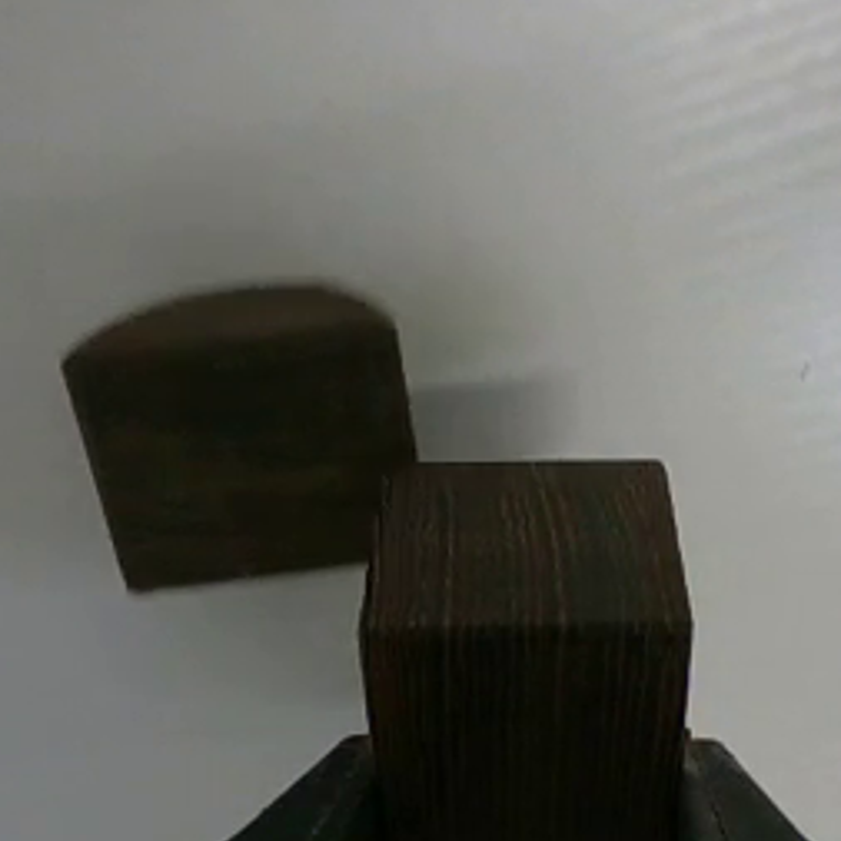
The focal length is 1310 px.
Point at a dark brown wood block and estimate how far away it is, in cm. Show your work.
Pixel: (530, 626)
Edge pixels: (377, 747), (679, 747)
Apparent size = 679 - 377 = 302 px
Actual size ≈ 2.8 cm
Distance from the camera = focal length · actual size / apparent size = 1310 · 2.8 / 302 = 12.1 cm
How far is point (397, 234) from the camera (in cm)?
14.7
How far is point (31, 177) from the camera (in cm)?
13.9
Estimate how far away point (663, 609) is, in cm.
11.6
